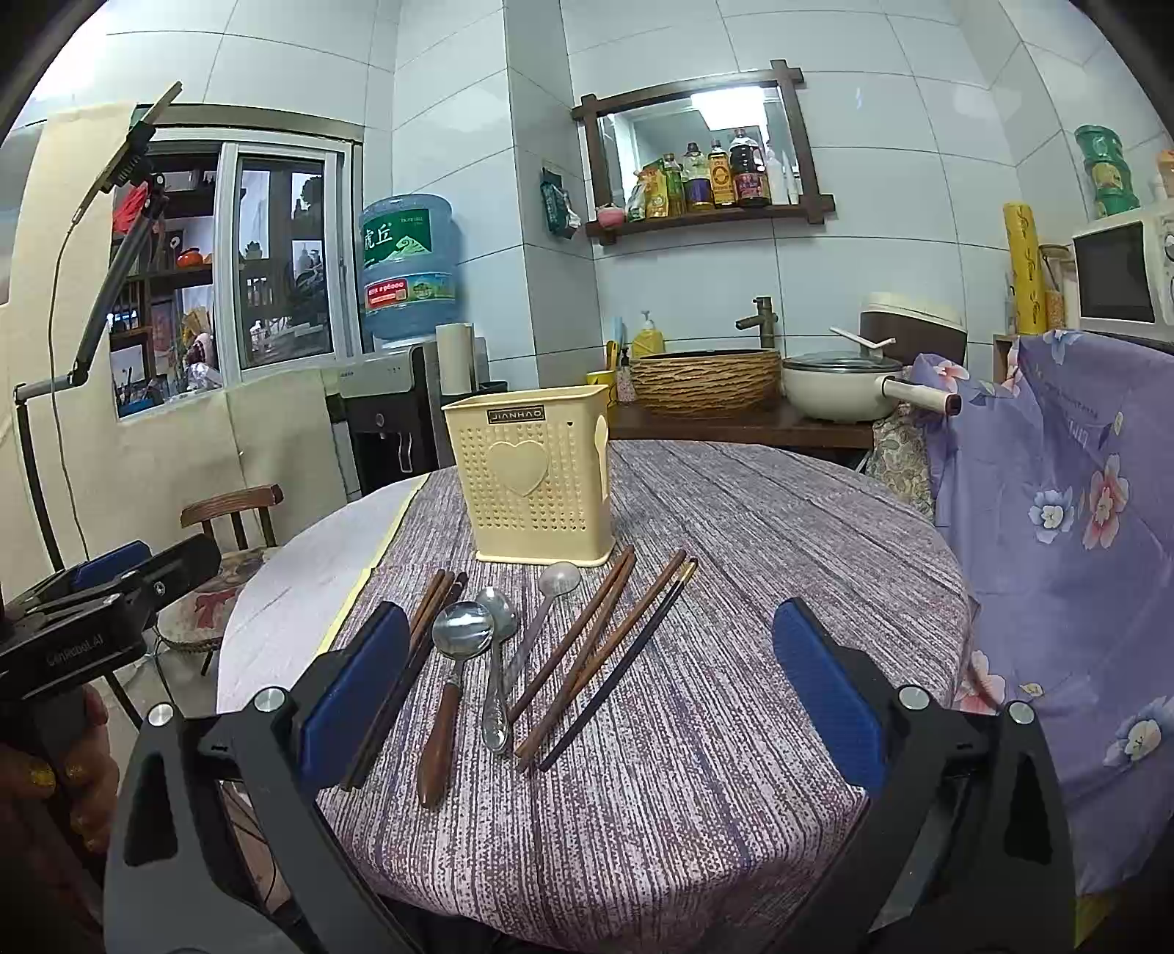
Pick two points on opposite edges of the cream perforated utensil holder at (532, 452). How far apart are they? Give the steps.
Physical size ≈ 13.6 cm
Edges: (460, 480), (607, 475)
Size in pixels = sqrt((607 - 460)^2 + (480 - 475)^2) = 147 px
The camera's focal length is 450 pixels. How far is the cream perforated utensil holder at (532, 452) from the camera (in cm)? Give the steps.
Distance = focal length * physical size / size in pixels = 450 * 13.6 / 147 = 41.6 cm
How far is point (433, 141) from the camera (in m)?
1.046
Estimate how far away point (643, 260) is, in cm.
130.3
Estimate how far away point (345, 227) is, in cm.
106.6
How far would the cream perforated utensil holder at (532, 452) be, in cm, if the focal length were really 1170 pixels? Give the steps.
Distance = focal length * physical size / size in pixels = 1170 * 13.6 / 147 = 108.2 cm
